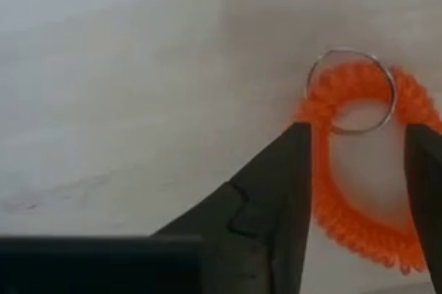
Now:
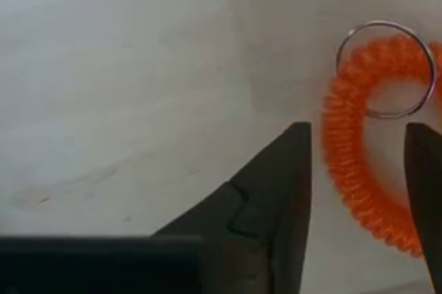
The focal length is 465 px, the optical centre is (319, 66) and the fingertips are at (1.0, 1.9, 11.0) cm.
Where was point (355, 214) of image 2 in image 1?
[321, 223]
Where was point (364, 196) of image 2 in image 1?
[328, 206]
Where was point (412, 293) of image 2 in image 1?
out of view
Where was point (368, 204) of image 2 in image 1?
[332, 214]
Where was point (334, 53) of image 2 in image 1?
[305, 77]
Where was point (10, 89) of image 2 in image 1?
[5, 98]
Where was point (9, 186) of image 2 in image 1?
out of view
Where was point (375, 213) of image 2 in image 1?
[339, 222]
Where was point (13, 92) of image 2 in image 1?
[8, 101]
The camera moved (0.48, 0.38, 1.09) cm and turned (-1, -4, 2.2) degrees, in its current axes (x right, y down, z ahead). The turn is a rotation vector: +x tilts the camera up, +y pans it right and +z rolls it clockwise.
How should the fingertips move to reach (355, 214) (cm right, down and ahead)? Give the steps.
Match in image 1: (321, 223)
Lens distortion: small
With the camera's turn undone = (321, 223) rotated by (1, 4, -2.2) degrees = (359, 214)
Disparity in x = 359 − 355 = 4 px, too small to triangulate
Depth ≈ 11.9 cm
Right of the camera = (x − centre x) × depth / focal length = (355 − 319) × 11.9 / 465 = 0.9 cm
Down from the camera = (y − centre y) × depth / focal length = (214 − 66) × 11.9 / 465 = 3.8 cm
From the fingertips = (right, down, depth) − fingertips = (0.9, 3.8, 11.9) − (1.0, 1.9, 11.0) = (-0.1, 1.9, 0.9) cm
Between the fingers? no
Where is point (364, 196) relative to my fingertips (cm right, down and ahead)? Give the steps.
Match in image 1: (328, 206)
Lens distortion: small
With the camera's turn undone = (328, 206) rotated by (1, 4, -2.2) degrees = (366, 197)
Disparity in x = 366 − 364 = 2 px, too small to triangulate
Depth ≈ 11.8 cm
Right of the camera = (x − centre x) × depth / focal length = (364 − 319) × 11.8 / 465 = 1.1 cm
Down from the camera = (y − centre y) × depth / focal length = (196 − 66) × 11.8 / 465 = 3.3 cm
From the fingertips = (right, down, depth) − fingertips = (1.1, 3.3, 11.8) − (1.0, 1.9, 11.0) = (0.1, 1.4, 0.8) cm
Between the fingers? maybe
